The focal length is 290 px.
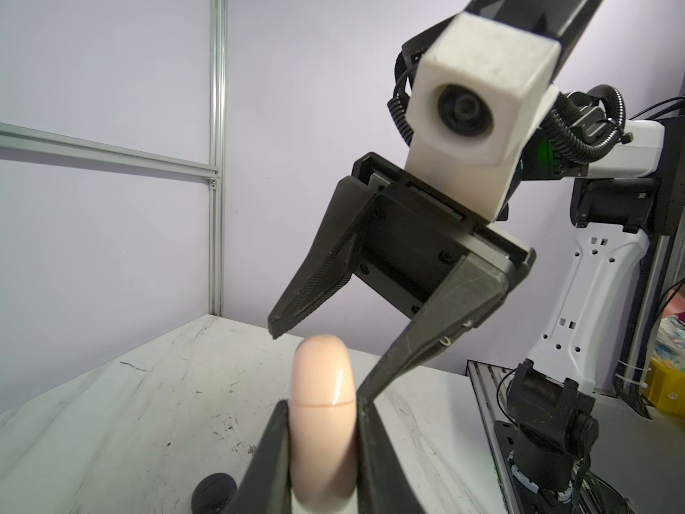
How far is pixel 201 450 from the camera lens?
39.5 cm

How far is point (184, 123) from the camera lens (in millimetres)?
694

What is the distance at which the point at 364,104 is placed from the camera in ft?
2.296

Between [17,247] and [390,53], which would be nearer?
[17,247]

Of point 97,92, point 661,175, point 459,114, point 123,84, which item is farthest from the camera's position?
point 123,84

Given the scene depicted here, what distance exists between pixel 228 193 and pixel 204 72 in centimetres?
29.7

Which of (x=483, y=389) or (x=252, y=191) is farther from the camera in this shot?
(x=252, y=191)

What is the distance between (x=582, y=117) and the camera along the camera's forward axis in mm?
214

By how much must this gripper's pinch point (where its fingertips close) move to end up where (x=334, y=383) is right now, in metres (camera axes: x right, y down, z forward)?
(0.002, -0.014, -0.009)

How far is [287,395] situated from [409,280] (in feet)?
1.445

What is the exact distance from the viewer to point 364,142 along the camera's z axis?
0.713 m

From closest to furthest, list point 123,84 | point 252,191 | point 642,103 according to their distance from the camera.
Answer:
point 123,84, point 642,103, point 252,191

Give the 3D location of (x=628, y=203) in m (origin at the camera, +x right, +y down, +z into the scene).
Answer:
(0.337, -0.060, 0.361)

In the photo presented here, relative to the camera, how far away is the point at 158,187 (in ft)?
2.128

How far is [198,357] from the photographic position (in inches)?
23.97

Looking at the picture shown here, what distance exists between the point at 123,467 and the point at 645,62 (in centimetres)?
105.3

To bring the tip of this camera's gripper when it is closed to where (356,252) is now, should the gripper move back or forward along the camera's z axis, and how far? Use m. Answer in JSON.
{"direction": "forward", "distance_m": 0.081}

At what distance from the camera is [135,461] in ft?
1.202

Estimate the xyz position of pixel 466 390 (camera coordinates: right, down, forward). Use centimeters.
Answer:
(25.3, 25.6, 61.1)

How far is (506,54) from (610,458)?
640 mm

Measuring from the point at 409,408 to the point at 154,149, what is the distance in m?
0.734

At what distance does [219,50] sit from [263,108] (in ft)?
0.607

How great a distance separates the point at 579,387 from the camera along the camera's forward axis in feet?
1.162

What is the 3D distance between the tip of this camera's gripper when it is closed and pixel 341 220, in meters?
0.084

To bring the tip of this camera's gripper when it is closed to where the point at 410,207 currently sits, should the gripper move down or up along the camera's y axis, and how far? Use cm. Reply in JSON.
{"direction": "up", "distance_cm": 7.3}

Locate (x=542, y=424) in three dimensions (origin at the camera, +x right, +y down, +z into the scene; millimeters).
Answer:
(243, 191, 370)

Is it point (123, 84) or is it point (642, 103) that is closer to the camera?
point (123, 84)
